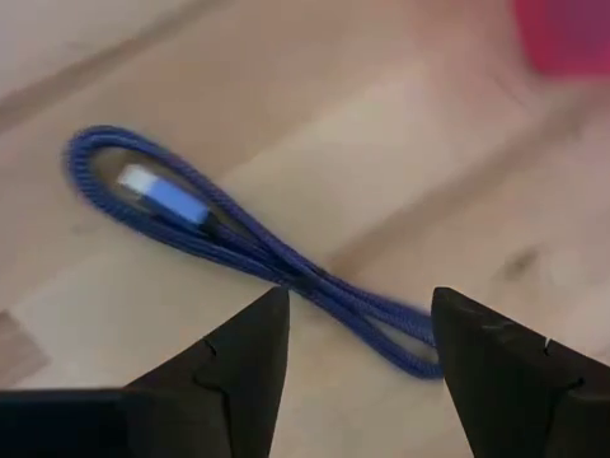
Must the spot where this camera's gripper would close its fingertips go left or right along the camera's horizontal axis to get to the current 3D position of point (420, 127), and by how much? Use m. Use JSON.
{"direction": "right", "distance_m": 0.029}

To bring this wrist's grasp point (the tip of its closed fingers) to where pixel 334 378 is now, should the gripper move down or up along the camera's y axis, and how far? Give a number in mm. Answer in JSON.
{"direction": "down", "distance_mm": 41}

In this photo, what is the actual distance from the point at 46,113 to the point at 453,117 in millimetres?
142

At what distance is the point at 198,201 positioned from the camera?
0.144 meters

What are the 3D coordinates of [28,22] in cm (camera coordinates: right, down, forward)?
(-8.4, -6.3, 12.9)

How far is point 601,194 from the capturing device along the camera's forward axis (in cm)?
17.5

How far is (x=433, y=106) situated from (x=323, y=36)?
4.9 centimetres

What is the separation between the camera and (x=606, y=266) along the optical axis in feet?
0.595

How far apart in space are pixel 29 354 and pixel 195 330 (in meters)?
0.055

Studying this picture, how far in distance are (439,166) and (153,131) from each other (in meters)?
0.105

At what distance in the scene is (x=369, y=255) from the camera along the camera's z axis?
160 mm

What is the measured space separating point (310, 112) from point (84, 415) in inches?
5.04

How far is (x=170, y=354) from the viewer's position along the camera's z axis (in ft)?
0.502

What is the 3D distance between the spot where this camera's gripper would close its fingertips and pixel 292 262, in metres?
0.048

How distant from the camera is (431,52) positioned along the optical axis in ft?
0.498

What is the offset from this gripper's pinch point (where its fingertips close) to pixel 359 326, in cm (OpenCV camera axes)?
(0.6, 1.8, 5.3)

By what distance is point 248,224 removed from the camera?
148 millimetres

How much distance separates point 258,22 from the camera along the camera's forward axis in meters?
0.140

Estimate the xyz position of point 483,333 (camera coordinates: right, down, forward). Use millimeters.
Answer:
(34, 20, 76)

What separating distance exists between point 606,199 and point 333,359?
0.140 m

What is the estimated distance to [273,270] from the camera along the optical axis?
0.500ft

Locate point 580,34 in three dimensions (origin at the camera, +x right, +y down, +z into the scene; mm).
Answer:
(111, -78, 160)
